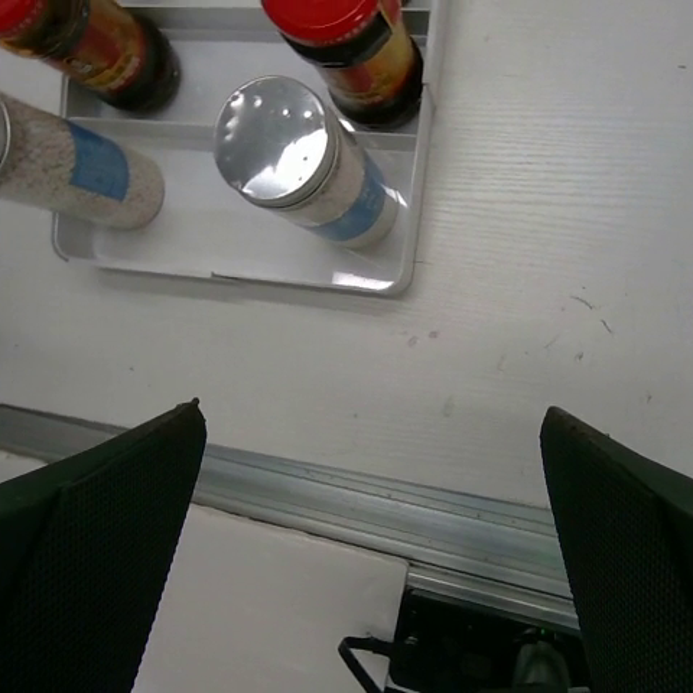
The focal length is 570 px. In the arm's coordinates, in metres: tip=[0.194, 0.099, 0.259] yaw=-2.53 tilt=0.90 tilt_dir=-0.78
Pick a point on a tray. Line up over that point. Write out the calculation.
Tray: at (207, 234)
Going straight down, the gripper lands at: (466, 376)
Error right in the picture: about -0.195 m
Error up in the picture: about 0.105 m
Picture right, in the arm's axes = (cos(yaw), sin(yaw)) = (cos(-2.53), sin(-2.53)) = (-0.819, -0.574)
Picture up, in the arm's axes = (-sin(yaw), cos(yaw)) = (0.574, -0.819)
Move = error right * picture right + error up * picture up = -0.195 * (-0.819, -0.574) + 0.105 * (0.574, -0.819) = (0.220, 0.026) m
New position = tip + move = (0.194, 0.099) + (0.220, 0.026) = (0.414, 0.125) m
Distance to move = sqrt(0.220^2 + 0.026^2) = 0.222 m
Already lined up (within 0.02 m)? 0.222 >= 0.02, so no
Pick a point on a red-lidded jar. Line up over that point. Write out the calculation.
Red-lidded jar: at (363, 51)
Going straight down, the gripper lands at: (466, 376)
Error right in the picture: about -0.040 m
Error up in the picture: about 0.169 m
Picture right, in the arm's axes = (cos(yaw), sin(yaw)) = (cos(-2.53), sin(-2.53)) = (-0.819, -0.574)
Picture up, in the arm's axes = (-sin(yaw), cos(yaw)) = (0.574, -0.819)
Move = error right * picture right + error up * picture up = -0.040 * (-0.819, -0.574) + 0.169 * (0.574, -0.819) = (0.130, -0.115) m
New position = tip + move = (0.194, 0.099) + (0.130, -0.115) = (0.324, -0.016) m
Distance to move = sqrt(0.130^2 + (-0.115)^2) = 0.174 m
Already lined up (within 0.02 m)? 0.174 >= 0.02, so no
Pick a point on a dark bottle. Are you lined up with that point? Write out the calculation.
Dark bottle: at (103, 46)
Going straight down, the gripper lands at: (466, 376)
Error right in the picture: about -0.220 m
Error up in the picture: about 0.209 m
Picture right, in the arm's axes = (cos(yaw), sin(yaw)) = (cos(-2.53), sin(-2.53)) = (-0.819, -0.574)
Picture up, in the arm's axes = (-sin(yaw), cos(yaw)) = (0.574, -0.819)
Move = error right * picture right + error up * picture up = -0.220 * (-0.819, -0.574) + 0.209 * (0.574, -0.819) = (0.300, -0.045) m
New position = tip + move = (0.194, 0.099) + (0.300, -0.045) = (0.494, 0.054) m
Distance to move = sqrt(0.300^2 + (-0.045)^2) = 0.303 m
Lined up (within 0.02 m)? 0.303 >= 0.02, so no
